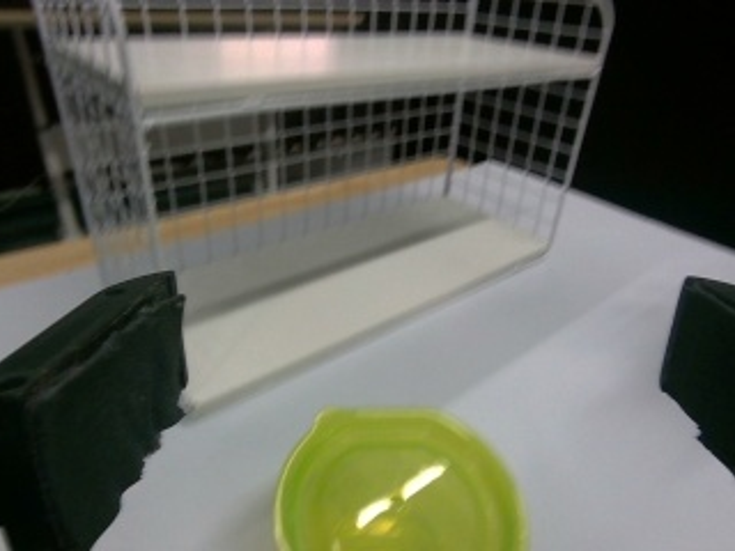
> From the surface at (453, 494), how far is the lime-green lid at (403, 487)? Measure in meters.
0.022 meters
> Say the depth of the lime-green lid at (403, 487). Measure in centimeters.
21.8 centimeters
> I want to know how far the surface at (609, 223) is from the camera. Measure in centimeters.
61.4 centimeters
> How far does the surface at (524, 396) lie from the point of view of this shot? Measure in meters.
0.352 meters
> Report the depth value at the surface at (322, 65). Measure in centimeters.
33.5 centimeters
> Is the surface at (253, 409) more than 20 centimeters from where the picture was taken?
Yes
